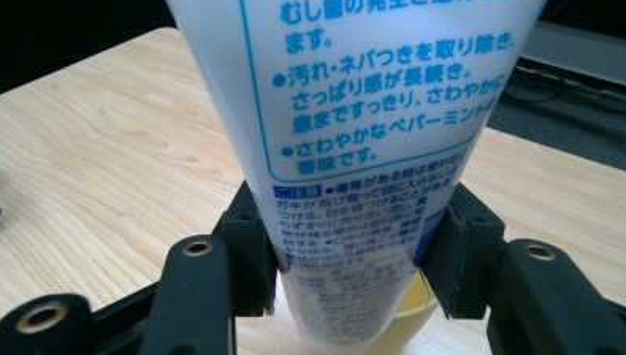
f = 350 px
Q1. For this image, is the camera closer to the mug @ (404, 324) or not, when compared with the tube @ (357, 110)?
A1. no

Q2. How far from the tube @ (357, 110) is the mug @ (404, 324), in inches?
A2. 5.7 in or so.

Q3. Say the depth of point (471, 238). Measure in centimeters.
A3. Roughly 7.6 cm.

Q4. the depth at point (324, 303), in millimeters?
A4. Roughly 90 mm.

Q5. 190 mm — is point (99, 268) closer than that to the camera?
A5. no

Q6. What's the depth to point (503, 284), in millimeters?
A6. 72 mm or so.

